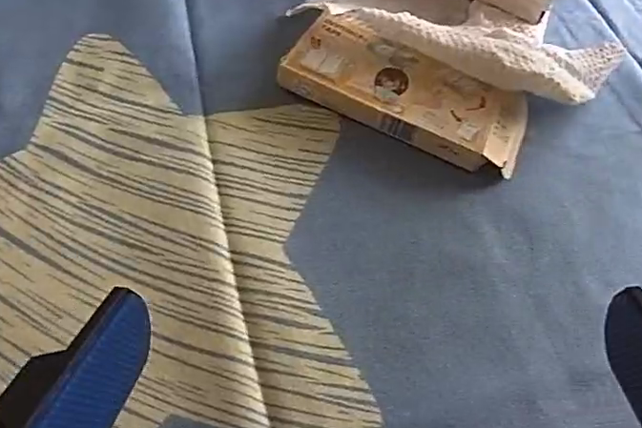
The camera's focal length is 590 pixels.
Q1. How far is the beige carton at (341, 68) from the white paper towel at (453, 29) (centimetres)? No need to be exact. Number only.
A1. 6

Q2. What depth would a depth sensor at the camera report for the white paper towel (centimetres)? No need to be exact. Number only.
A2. 29

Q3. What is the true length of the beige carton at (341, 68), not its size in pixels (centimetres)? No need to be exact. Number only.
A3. 12

